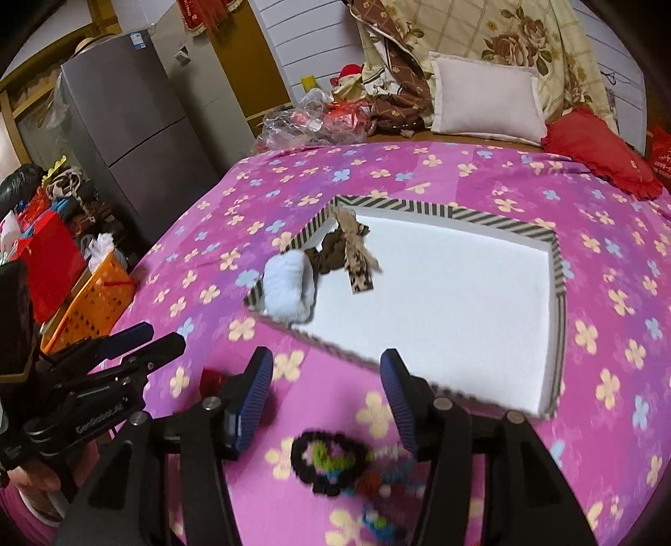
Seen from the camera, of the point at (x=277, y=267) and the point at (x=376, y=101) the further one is the point at (x=376, y=101).
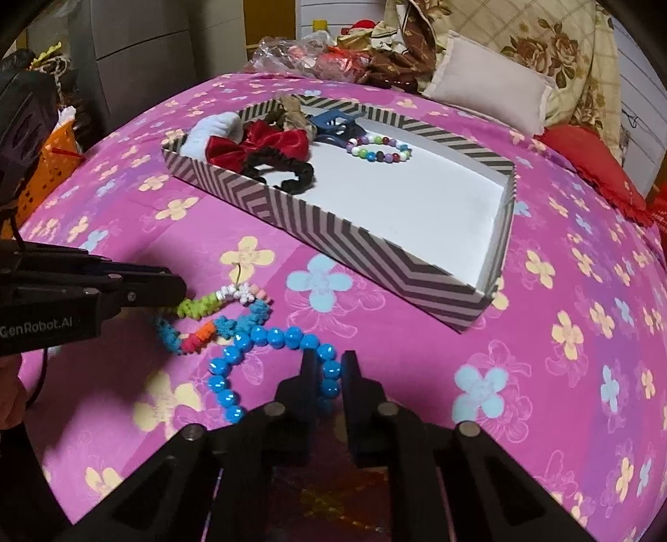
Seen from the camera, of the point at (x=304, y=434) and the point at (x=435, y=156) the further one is the point at (x=435, y=156).
